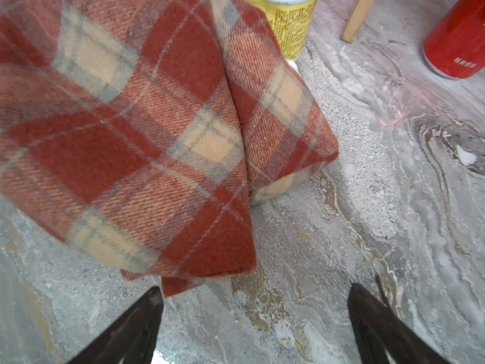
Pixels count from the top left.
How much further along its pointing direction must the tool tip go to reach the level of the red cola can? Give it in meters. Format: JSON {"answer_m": 0.161}
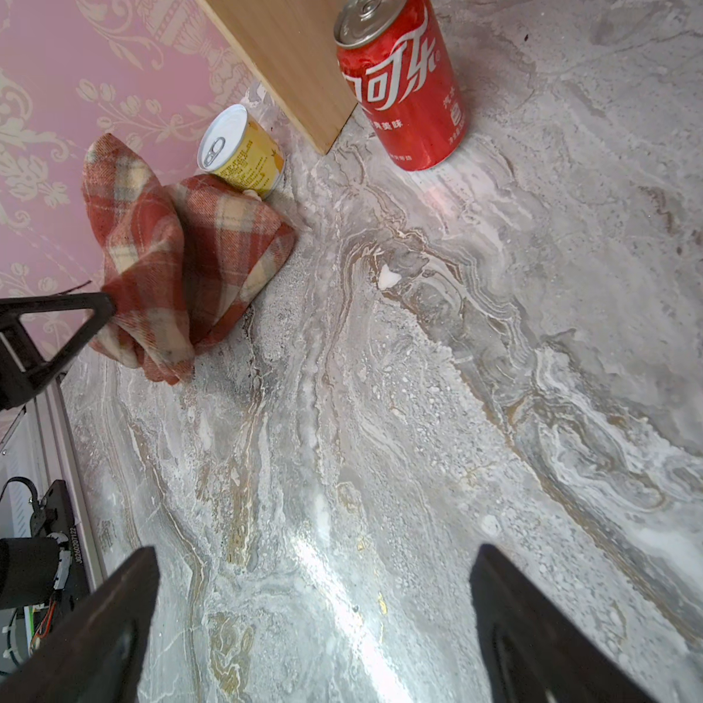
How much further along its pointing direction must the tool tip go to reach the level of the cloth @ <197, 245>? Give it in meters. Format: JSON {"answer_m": 0.335}
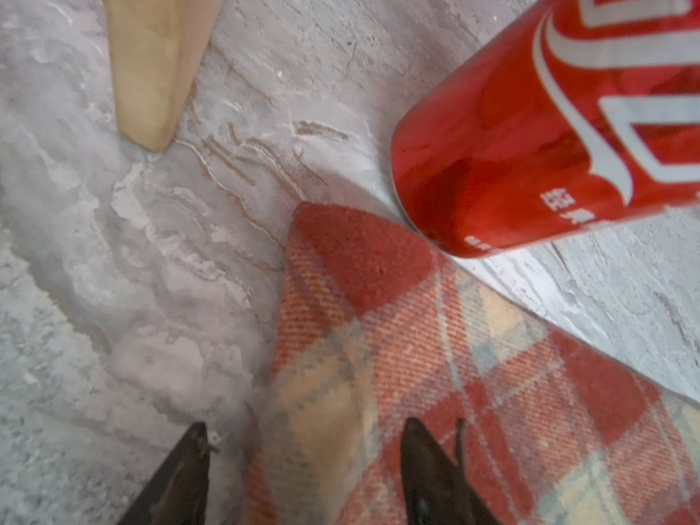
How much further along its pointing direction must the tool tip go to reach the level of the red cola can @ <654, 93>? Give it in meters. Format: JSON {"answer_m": 0.016}
